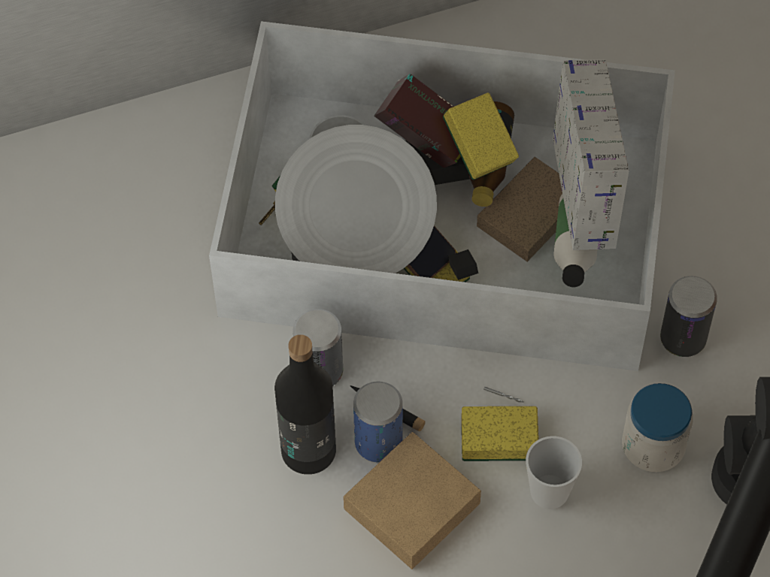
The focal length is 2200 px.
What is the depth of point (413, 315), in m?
3.047
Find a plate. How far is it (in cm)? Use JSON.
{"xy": [356, 200], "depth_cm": 310.0}
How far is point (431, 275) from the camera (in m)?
3.111
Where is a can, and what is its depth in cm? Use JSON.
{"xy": [688, 316], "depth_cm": 299.7}
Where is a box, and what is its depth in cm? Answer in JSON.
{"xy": [419, 119], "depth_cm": 313.1}
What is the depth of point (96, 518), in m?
2.980
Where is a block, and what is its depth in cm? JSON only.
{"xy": [463, 264], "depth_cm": 309.7}
